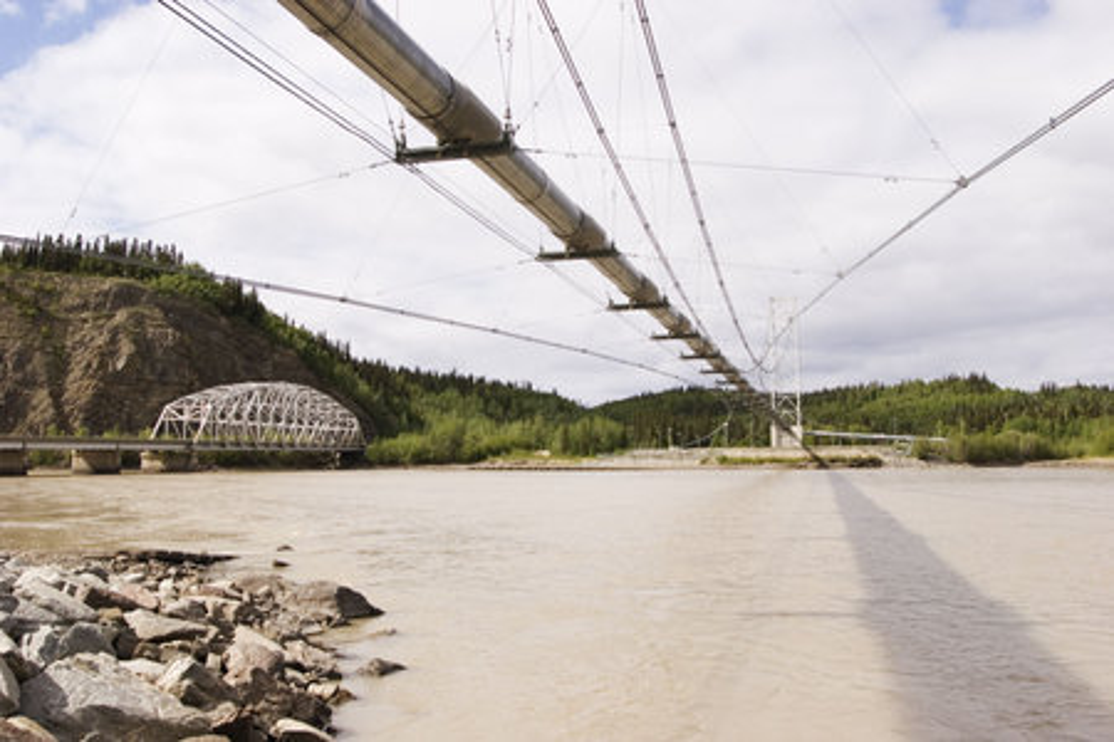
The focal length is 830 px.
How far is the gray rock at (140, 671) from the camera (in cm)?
616.8
